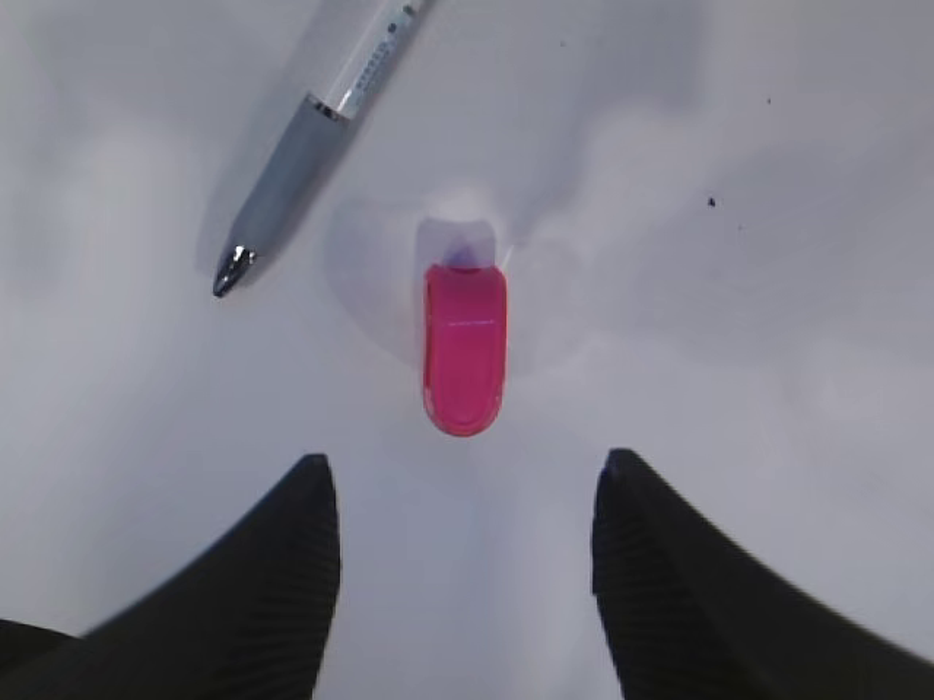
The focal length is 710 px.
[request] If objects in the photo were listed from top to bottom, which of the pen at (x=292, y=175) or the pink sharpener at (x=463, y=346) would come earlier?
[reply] the pen
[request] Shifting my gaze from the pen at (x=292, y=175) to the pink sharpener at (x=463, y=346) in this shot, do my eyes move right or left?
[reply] right
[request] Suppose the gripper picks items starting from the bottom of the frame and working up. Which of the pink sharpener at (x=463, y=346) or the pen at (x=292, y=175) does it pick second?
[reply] the pen
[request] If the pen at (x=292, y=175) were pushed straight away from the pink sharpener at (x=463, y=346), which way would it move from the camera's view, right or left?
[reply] left
